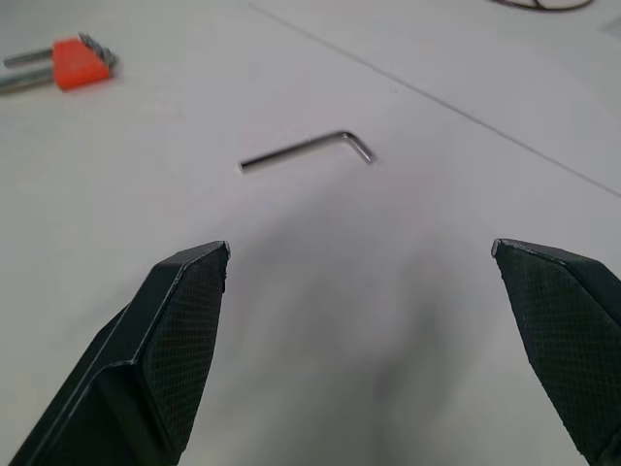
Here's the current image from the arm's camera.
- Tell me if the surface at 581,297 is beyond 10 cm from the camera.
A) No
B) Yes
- A) No
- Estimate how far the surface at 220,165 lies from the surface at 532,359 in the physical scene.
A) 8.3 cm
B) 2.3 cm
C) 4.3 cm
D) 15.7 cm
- D) 15.7 cm
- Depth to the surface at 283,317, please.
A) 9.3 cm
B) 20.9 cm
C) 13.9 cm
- C) 13.9 cm
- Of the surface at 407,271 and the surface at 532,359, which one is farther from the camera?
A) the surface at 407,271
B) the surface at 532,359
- A) the surface at 407,271
